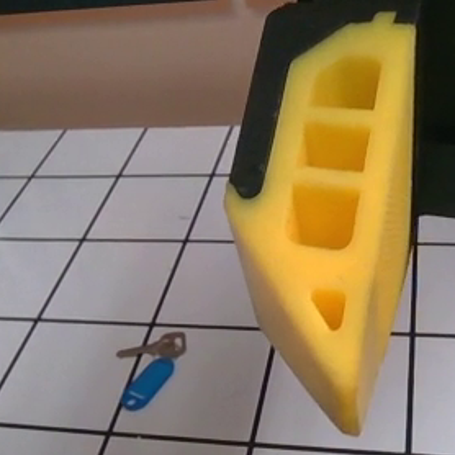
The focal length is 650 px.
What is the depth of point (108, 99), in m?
0.778
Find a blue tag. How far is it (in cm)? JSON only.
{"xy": [159, 370], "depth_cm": 47.1}
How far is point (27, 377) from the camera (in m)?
0.484
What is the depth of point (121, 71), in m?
0.753
